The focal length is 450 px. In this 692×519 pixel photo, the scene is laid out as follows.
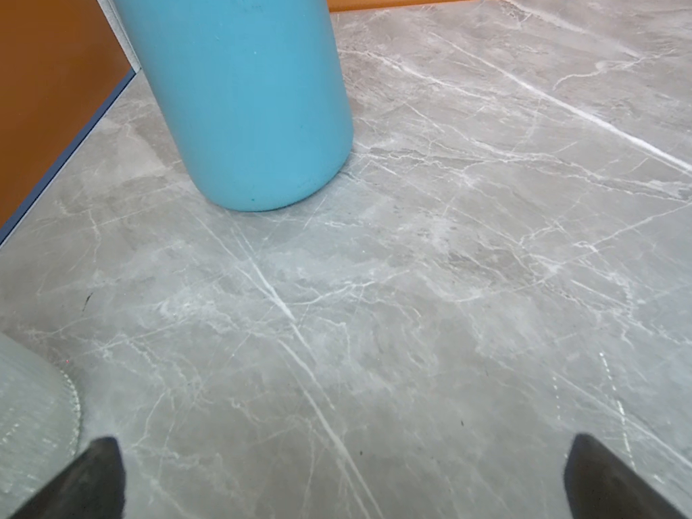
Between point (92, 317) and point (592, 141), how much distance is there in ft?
0.893

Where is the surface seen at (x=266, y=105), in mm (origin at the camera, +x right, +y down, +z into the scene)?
(-36, -66, 198)

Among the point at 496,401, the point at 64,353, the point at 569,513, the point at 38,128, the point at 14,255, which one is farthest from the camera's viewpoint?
the point at 38,128

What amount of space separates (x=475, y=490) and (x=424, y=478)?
17mm

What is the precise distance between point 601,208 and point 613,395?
8.7 cm

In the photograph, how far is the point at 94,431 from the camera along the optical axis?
0.193 m

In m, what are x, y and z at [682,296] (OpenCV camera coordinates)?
(0.135, 0.013, 0.185)

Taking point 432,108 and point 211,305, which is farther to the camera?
point 432,108

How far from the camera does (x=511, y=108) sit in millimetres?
269

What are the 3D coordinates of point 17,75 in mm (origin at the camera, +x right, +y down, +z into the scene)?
(-254, -134, 338)

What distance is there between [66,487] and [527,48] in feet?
1.087

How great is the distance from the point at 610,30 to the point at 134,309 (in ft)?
1.127

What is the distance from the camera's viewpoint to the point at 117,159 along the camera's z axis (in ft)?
0.991

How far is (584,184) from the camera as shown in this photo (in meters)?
0.227

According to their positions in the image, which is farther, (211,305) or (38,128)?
(38,128)

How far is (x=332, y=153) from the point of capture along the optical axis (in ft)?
0.777

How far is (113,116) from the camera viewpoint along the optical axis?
0.334m

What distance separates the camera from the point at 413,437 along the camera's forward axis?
172mm

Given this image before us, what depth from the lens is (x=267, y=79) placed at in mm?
190

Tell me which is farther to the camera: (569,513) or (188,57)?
(188,57)

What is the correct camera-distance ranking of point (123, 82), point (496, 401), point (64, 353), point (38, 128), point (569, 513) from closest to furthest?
1. point (569, 513)
2. point (496, 401)
3. point (64, 353)
4. point (38, 128)
5. point (123, 82)

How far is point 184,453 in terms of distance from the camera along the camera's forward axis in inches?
7.16
